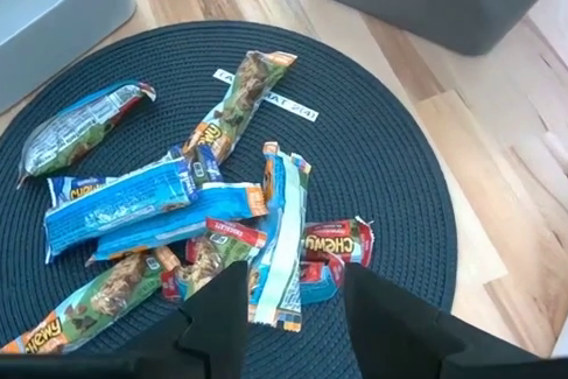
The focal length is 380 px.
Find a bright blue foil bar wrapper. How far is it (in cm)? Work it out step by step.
Location: (154, 190)
Endpoints: (106, 186), (123, 225)
Size in the image = √((123 - 106)² + (225 - 186)²) = 43 px
Real size ≈ 3.0 cm
Distance = focal length × real size / size in the image = 380 × 3.0 / 43 = 26.5 cm
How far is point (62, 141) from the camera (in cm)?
30.0
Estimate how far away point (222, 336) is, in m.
0.069
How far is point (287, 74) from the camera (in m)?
0.325
